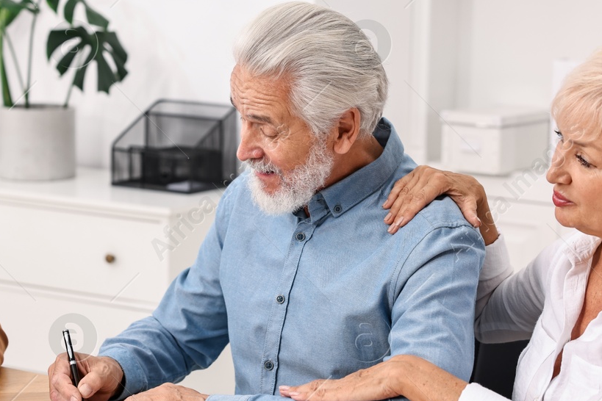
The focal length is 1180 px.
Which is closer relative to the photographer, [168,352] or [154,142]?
[168,352]

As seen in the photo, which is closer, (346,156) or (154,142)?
(346,156)

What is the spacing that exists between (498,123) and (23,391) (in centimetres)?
193

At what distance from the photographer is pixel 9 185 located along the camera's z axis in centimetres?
358

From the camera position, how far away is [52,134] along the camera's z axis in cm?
361

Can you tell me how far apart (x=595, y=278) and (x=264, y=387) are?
554 mm

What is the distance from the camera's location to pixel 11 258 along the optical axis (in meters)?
3.54

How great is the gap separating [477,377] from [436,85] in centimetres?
190

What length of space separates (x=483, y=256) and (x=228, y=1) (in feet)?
6.42

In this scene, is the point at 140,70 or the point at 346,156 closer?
the point at 346,156

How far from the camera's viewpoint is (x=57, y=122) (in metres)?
3.62

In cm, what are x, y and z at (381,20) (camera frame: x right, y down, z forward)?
(25, -56, 365)

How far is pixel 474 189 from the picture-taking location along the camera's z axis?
6.27 ft

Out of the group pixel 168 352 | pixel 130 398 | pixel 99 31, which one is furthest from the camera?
pixel 99 31

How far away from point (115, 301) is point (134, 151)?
19.5 inches

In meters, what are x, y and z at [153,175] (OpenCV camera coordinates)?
(-0.45, -0.08, 3.59)

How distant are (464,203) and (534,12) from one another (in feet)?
6.73

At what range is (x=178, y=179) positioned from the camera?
3.60m

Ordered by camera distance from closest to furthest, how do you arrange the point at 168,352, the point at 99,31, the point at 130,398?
the point at 130,398, the point at 168,352, the point at 99,31

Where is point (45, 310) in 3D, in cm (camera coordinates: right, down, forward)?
(-77, 33, 351)

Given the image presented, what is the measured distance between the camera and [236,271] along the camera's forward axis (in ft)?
6.56

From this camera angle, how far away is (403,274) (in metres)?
1.80

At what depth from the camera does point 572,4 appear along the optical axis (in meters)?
3.70
